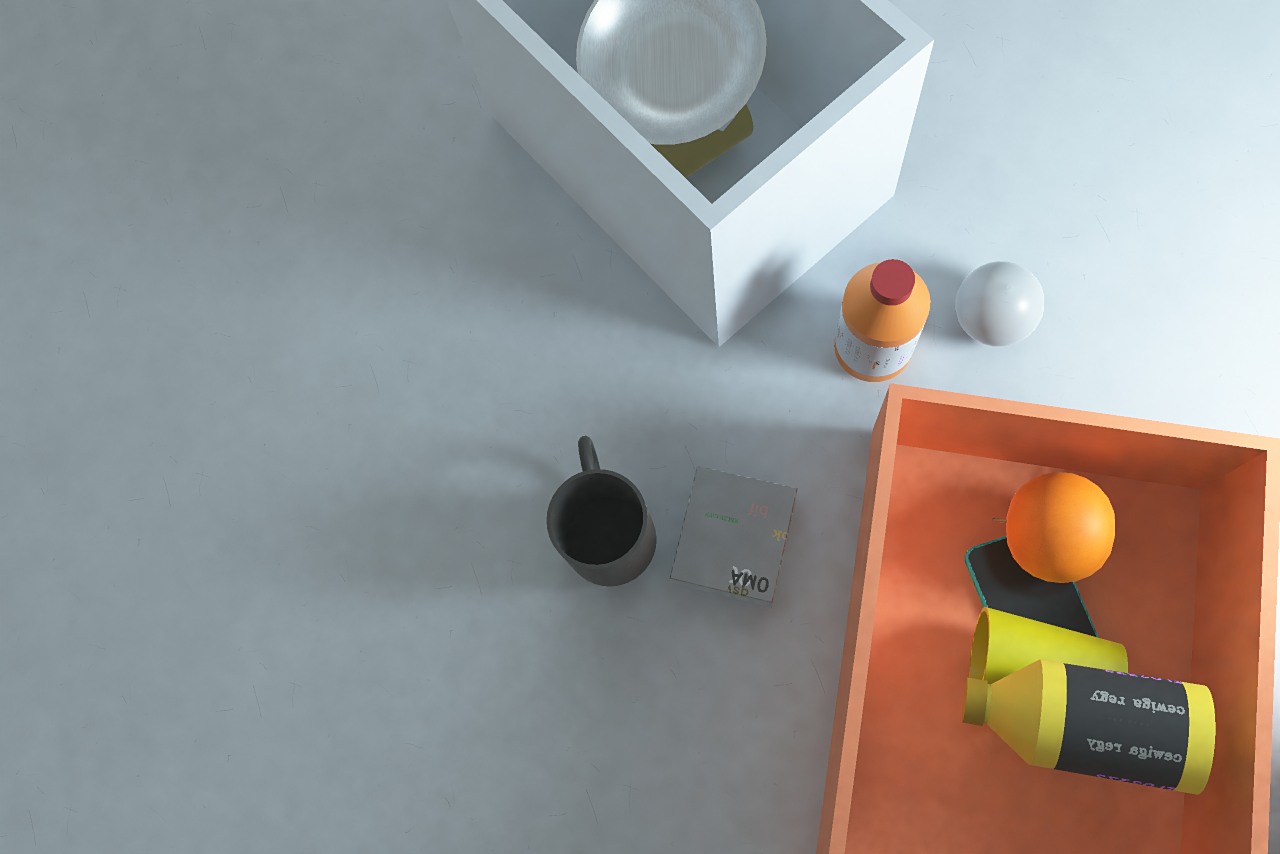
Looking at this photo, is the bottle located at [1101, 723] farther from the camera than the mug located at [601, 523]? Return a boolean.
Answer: false
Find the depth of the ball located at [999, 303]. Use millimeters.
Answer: ~871mm
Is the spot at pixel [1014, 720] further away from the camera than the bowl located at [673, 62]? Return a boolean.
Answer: false
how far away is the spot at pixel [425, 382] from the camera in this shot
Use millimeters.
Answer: ~964mm
